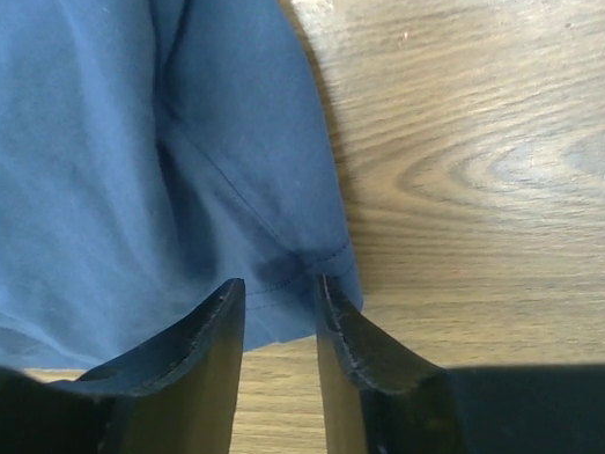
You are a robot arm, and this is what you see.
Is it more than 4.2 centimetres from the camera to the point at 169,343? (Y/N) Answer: Y.
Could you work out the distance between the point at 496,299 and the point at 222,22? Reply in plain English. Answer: The direct distance between the point at 496,299 and the point at 222,22 works out to 12.0 centimetres.
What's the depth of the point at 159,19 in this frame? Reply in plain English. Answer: The estimated depth of the point at 159,19 from the camera is 12.5 centimetres.
